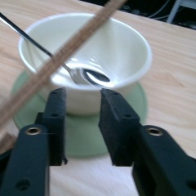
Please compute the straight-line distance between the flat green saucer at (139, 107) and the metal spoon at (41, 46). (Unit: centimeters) That's roughly 12.6 centimeters.
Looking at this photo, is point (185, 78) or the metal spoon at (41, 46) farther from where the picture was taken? Point (185, 78) is further.
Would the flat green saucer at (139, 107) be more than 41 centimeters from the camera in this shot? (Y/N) N.
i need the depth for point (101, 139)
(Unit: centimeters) Approximately 17.6 centimeters.
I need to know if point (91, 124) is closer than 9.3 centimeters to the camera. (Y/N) N.
